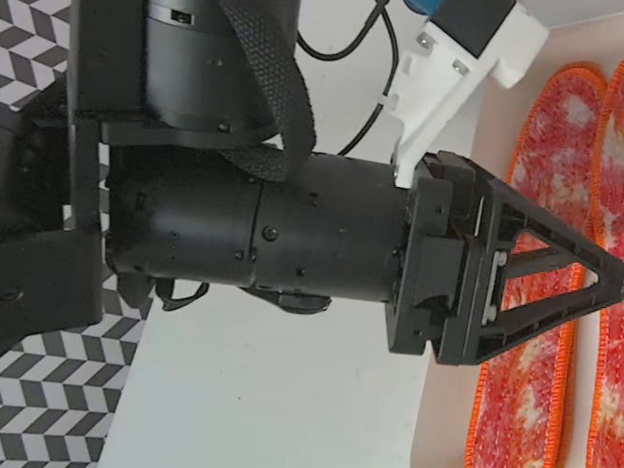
Input: Say how far the spot at pixel <599, 201> is from the spot at pixel <296, 83>. I need it in cm. Round it.
Output: I'd say 20 centimeters.
Input: Need the farther of the spot at pixel <214, 69> and the spot at pixel <616, 69> from the camera.
Output: The spot at pixel <616, 69> sits farther back.
Input: Pick the farther one: the spot at pixel <599, 201> or the spot at pixel <296, 83>.
Output: The spot at pixel <599, 201>.
Input: Checking: how far is the spot at pixel <209, 208> from my camera right now? I need it in cm. Round it.
Output: Approximately 24 centimeters.
Input: Distance, the spot at pixel <165, 179> to the spot at pixel <484, 407>? I need it in cm. Round it.
Output: I'd say 21 centimeters.
Input: Say the depth of the spot at pixel <165, 179>. I need it in cm. Round it.
Output: Maybe 23 centimeters.
